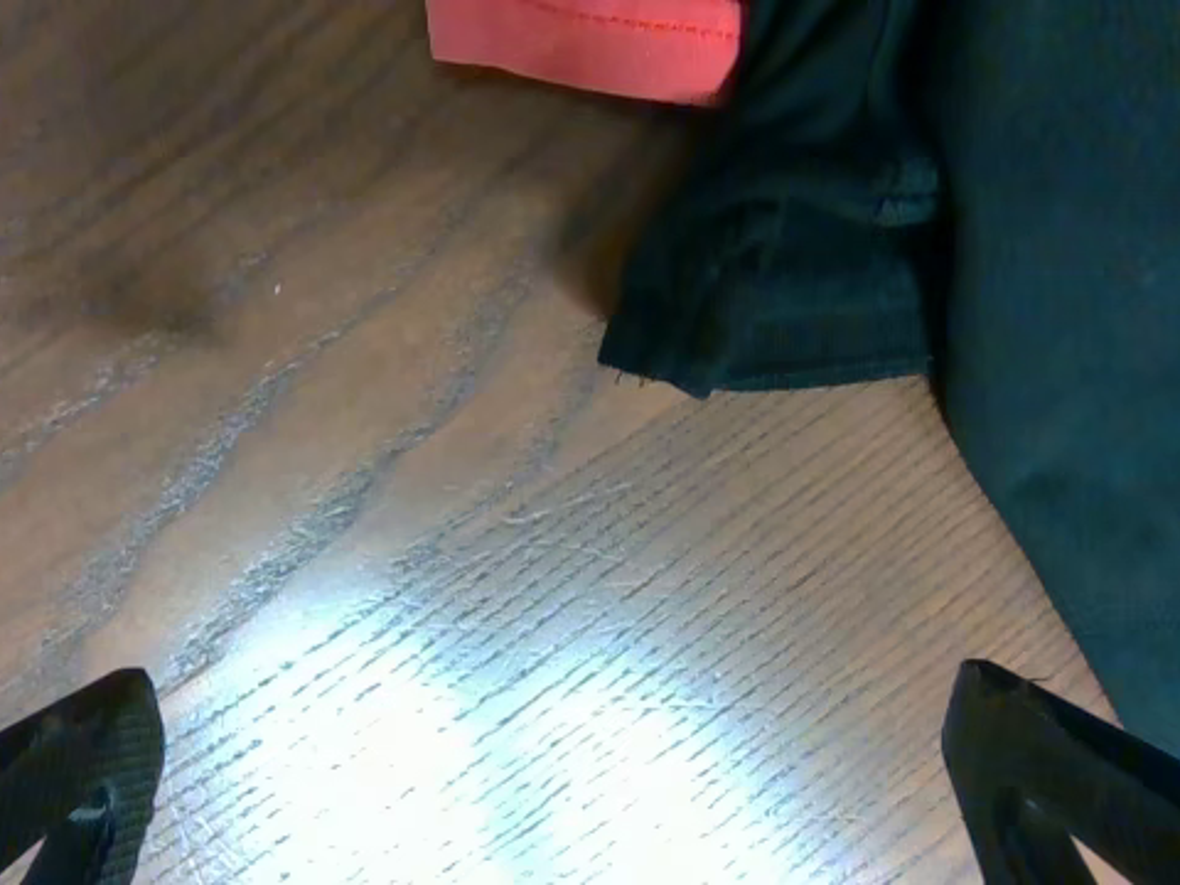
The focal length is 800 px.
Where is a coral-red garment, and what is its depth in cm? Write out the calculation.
Location: (628, 47)
Edge pixels: (433, 51), (736, 51)
Size in the image = 736 - 433 = 303 px
Actual size ≈ 5.4 cm
Depth = focal length × actual size / size in the image = 800 × 5.4 / 303 = 14.3 cm
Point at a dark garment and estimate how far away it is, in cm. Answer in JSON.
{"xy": [1129, 119], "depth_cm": 14.4}
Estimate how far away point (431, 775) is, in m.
0.18
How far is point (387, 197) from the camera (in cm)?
15.1
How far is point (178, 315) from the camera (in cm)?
14.9
